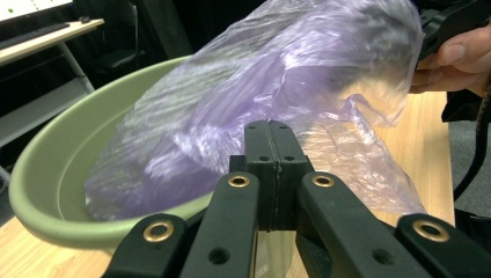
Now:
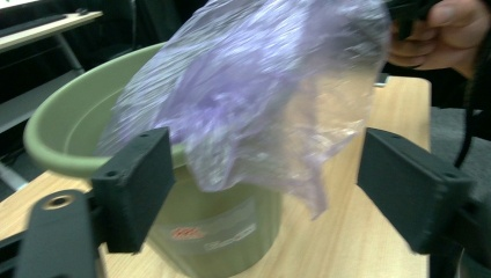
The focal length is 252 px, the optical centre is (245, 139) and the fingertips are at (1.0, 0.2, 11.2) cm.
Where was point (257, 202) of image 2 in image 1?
[269, 244]
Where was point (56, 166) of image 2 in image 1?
[39, 232]
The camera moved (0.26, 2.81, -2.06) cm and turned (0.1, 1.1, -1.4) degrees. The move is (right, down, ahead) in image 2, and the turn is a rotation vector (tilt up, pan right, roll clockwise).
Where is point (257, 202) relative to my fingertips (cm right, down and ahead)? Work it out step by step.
Match in image 1: (269, 244)
Lens distortion: small
Corrected for the turn = (269, 244) rotated by (-0.1, -1.1, 1.4) degrees = (262, 245)
Disparity in y = 245 − 202 = 43 px
Pixels from centre = 245 − 139 = 106 px
Depth = (focal length × move down − pixels from centre × move ahead) ÷ disparity = (252 × 2.81 − 106 × (-2.06)) ÷ 43 = (708.12 − (-218.36)) ÷ 43 = 926.48 ÷ 43 = 21.5 cm
Right of the camera = (x − centre x) × depth ÷ focal length = (257 − 245) × 21.5 ÷ 252 = 1.0 cm
Down from the camera = (y − centre y) × depth ÷ focal length = (202 − 139) × 21.5 ÷ 252 = 5.4 cm
From the fingertips = (right, down, depth) − fingertips = (1.0, 5.4, 21.5) − (1.0, 0.2, 11.2) = (0.0, 5.2, 10.3) cm
Between the fingers? no
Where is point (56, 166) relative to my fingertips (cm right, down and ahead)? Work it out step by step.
Match in image 1: (39, 232)
Lens distortion: small
Corrected for the turn = (39, 232) rotated by (-0.1, -1.1, 1.4) degrees = (28, 229)
Disparity in y = 229 − 166 = 63 px
Pixels from centre = 229 − 139 = 90 px
Depth = (focal length × move down − pixels from centre × move ahead) ÷ disparity = (252 × 2.81 − 90 × (-2.06)) ÷ 63 = (708.12 − (-185.4)) ÷ 63 = 893.52 ÷ 63 = 14.2 cm
Right of the camera ≈ -10.8 cm
Down from the camera ≈ 1.5 cm
From the fingertips = (right, down, depth) − fingertips = (-10.8, 1.5, 14.2) − (1.0, 0.2, 11.2) = (-11.8, 1.3, 3.0) cm
Between the fingers? no
